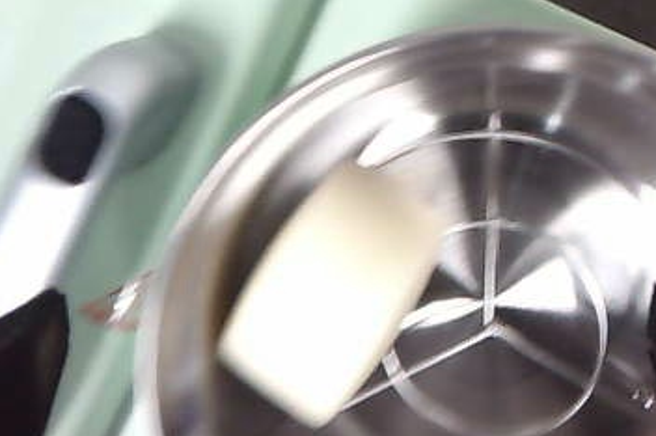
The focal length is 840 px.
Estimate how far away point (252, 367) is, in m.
0.201
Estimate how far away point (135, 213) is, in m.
0.233
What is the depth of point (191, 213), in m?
0.177
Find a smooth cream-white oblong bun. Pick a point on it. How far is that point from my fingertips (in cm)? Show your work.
Where the fingertips would meet: at (364, 314), depth ≈ 12.3 cm
Smooth cream-white oblong bun: at (328, 293), depth ≈ 19.1 cm
Ahead = object depth - fingertip depth = 19.1 - 12.3 = 6.8 cm
Right of the fingertips ≈ -0.8 cm
Down from the fingertips ≈ 1.1 cm
Distance = √(ahead² + right² + down²) = √(6.8² + (-0.8)² + 1.1²) = 6.9 cm
